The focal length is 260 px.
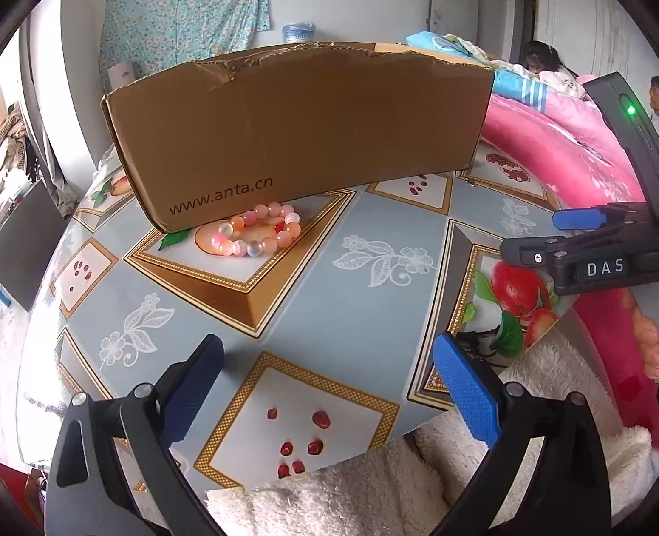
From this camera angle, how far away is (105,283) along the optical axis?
0.139m

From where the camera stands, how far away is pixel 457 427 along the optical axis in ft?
0.308

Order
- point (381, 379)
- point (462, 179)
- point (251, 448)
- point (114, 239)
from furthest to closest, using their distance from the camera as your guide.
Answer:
1. point (462, 179)
2. point (114, 239)
3. point (381, 379)
4. point (251, 448)

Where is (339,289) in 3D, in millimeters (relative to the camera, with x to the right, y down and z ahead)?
(5, 12, 140)

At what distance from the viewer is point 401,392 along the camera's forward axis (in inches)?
4.07

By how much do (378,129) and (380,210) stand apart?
61 millimetres

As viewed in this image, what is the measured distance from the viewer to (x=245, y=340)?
12.0 cm

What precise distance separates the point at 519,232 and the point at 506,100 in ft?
1.942

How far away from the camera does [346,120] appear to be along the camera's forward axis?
155mm

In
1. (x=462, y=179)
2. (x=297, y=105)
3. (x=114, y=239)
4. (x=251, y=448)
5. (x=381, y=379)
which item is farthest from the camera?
(x=462, y=179)

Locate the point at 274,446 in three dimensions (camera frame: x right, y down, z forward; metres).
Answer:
(-0.023, 0.074, 0.088)

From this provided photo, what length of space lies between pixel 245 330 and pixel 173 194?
105 mm

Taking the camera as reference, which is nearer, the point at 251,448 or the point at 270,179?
the point at 251,448

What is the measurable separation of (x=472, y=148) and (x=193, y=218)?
0.260 meters

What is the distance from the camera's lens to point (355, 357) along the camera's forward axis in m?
0.115

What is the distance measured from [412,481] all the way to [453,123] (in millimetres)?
260

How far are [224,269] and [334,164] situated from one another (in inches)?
4.20

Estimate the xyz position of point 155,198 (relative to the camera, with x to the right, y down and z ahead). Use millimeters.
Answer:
(-117, -46, 143)

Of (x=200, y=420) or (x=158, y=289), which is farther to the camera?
(x=158, y=289)

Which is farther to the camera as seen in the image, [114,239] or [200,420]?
[114,239]

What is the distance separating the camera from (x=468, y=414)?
0.070m

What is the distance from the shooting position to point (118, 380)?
0.320 feet

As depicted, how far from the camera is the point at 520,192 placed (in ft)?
0.698
